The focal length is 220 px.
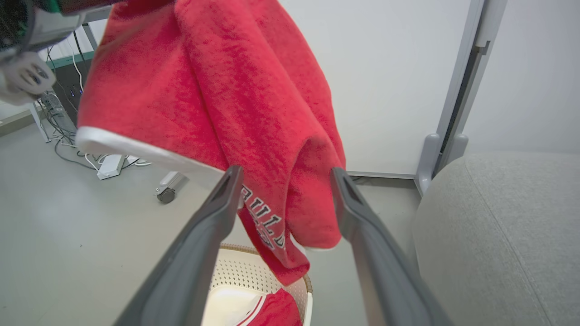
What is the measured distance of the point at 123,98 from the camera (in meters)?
0.093

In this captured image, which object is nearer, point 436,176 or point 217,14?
point 217,14

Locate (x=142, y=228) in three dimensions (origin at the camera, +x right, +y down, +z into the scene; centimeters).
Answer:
(-52.2, 23.8, 77.9)

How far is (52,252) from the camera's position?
0.718 metres

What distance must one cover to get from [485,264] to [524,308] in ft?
0.210

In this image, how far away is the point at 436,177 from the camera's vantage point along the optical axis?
472mm

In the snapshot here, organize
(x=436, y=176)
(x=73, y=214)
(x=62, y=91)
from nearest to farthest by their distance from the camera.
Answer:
(x=436, y=176) → (x=73, y=214) → (x=62, y=91)

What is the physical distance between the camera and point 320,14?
0.566 m

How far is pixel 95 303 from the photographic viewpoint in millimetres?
564

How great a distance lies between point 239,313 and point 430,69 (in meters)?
0.788

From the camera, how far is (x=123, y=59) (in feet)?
0.318

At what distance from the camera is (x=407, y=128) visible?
26.92 inches

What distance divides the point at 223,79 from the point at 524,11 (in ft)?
2.432

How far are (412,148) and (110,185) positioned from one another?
1.288 meters

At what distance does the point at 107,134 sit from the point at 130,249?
2.692 ft

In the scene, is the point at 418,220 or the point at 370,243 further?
the point at 418,220

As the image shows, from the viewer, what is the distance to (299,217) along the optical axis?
0.140 m

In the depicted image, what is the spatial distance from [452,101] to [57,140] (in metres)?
2.362

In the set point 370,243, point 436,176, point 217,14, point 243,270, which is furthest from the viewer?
point 243,270

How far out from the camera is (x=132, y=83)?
9.7cm

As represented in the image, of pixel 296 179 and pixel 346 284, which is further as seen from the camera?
pixel 346 284

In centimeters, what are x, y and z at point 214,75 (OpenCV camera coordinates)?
(-3.6, -4.2, 10.6)

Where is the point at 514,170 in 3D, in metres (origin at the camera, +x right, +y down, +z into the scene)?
(0.364, 0.013, 0.337)
